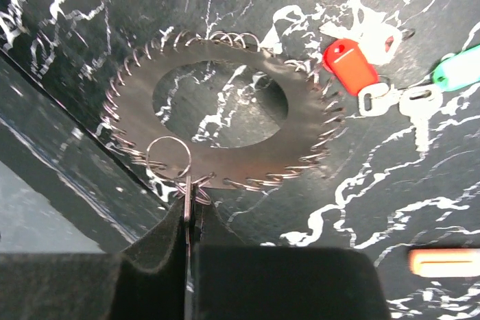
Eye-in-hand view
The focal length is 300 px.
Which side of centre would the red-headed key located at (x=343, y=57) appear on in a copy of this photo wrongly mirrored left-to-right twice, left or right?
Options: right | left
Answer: right
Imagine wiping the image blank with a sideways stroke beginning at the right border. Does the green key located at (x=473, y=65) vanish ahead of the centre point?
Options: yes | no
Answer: yes
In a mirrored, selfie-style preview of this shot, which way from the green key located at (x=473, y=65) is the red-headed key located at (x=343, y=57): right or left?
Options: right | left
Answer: right
